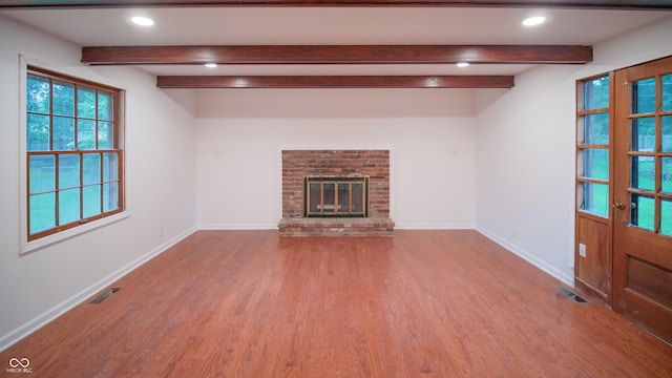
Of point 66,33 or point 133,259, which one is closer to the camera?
point 66,33

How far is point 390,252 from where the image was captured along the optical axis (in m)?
5.11

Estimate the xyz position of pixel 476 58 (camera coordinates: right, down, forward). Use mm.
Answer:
(1348, -1257, 3668)

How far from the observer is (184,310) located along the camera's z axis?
326cm

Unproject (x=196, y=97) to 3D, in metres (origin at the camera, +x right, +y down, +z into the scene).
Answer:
(-2.32, -1.53, 6.36)

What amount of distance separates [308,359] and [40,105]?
2.93 meters

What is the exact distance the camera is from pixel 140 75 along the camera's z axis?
4582 mm

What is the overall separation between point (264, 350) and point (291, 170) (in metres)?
4.09

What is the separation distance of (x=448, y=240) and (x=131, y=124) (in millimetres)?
4533

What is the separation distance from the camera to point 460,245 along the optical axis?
550cm

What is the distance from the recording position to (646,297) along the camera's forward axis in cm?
292

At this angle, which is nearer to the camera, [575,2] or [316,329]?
[575,2]

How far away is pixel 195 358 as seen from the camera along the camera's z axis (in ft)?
8.22

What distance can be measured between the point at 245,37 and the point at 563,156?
11.0 feet

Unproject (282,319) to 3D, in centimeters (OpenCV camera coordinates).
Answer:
(-43, 105, 307)

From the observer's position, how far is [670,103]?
8.95ft

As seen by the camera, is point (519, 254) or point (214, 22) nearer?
point (214, 22)

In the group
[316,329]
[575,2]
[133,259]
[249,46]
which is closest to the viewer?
[575,2]

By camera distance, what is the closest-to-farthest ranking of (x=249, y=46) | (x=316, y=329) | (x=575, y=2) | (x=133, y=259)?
(x=575, y=2), (x=316, y=329), (x=249, y=46), (x=133, y=259)

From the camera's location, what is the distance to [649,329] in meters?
2.86

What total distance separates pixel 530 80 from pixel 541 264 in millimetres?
2197

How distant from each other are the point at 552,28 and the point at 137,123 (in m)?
4.35

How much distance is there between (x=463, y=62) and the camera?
369 cm
